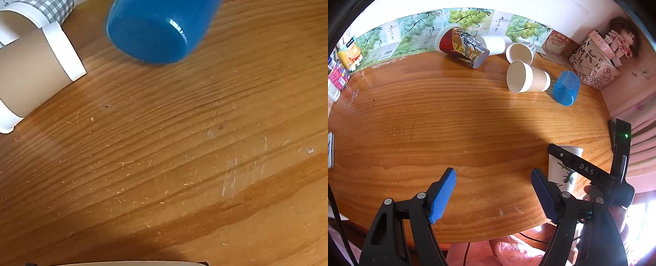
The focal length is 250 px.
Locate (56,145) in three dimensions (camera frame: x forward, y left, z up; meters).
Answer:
(0.175, 0.079, -0.007)

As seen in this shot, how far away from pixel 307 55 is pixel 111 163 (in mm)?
166

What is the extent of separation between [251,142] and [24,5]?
0.229 meters

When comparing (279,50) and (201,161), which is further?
(279,50)

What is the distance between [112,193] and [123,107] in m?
0.062

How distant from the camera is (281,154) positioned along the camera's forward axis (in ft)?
0.442

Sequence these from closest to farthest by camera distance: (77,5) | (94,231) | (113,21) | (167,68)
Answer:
(94,231)
(113,21)
(167,68)
(77,5)

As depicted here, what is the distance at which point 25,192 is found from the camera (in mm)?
164

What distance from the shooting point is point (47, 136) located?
0.599 feet

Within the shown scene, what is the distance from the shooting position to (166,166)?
147 mm

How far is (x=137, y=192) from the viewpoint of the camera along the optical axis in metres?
0.143

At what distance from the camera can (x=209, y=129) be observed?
0.152m

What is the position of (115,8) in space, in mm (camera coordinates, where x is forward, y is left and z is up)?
(159, 29, 90)

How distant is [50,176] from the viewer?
0.538 ft

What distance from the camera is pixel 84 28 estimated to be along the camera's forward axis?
9.62 inches

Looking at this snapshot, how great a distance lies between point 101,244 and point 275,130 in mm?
124

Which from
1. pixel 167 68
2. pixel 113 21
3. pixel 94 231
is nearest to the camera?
pixel 94 231

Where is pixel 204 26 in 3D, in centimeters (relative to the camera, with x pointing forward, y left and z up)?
(15.9, -2.9, 7.3)

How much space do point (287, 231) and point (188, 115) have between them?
90 millimetres

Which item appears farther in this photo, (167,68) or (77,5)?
(77,5)

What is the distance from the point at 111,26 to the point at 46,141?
0.100m

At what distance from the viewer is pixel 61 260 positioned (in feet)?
0.431

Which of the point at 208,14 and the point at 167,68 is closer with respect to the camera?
the point at 208,14
